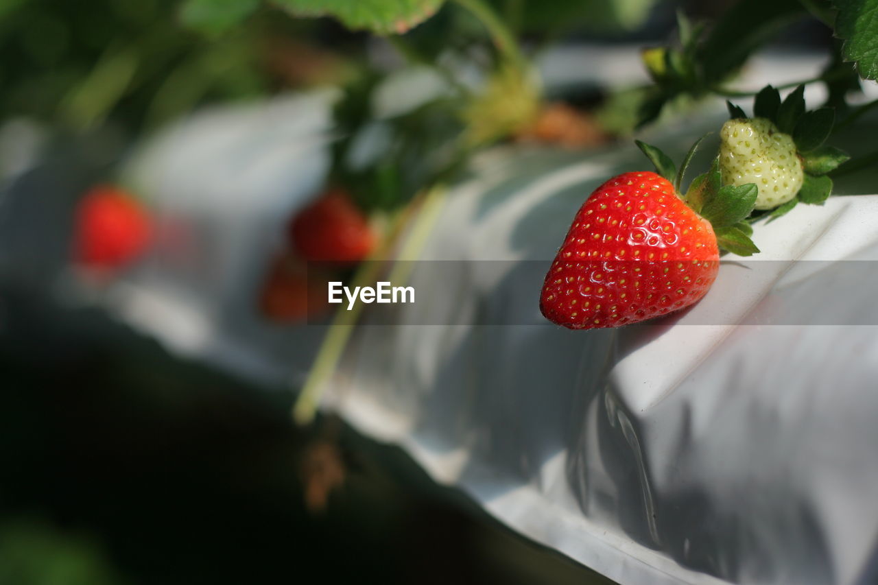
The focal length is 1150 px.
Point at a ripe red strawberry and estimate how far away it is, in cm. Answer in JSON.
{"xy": [630, 256], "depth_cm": 25.6}
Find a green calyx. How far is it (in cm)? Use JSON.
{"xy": [802, 140], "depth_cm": 26.8}
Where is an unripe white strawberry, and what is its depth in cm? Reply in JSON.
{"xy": [761, 160], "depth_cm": 26.1}
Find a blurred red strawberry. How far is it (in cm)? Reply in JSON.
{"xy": [110, 228], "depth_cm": 46.7}
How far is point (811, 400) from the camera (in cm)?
24.0
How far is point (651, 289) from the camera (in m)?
0.256
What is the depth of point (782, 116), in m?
0.269
